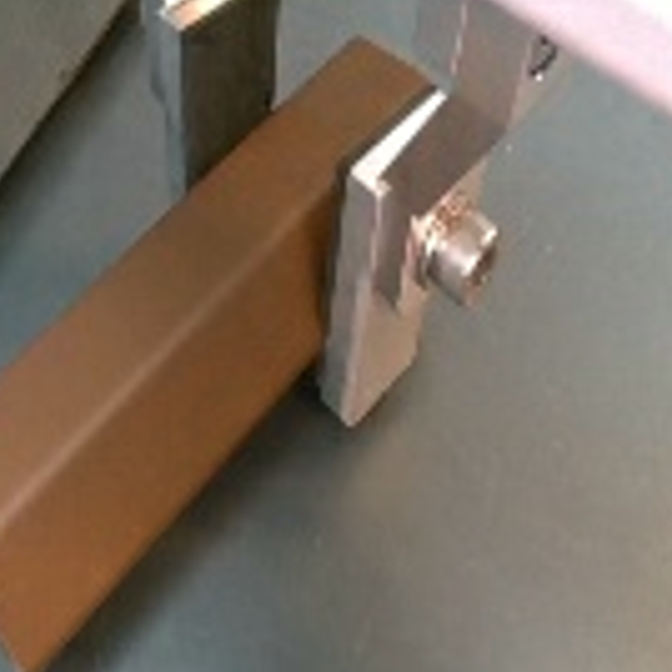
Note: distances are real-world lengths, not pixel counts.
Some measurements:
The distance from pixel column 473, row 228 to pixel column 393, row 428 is 0.033 meters.
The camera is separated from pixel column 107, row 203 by 0.177 meters.
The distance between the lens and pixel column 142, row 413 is 0.124 meters.
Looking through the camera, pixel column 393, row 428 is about 0.149 meters away.
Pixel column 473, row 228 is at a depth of 0.133 meters.
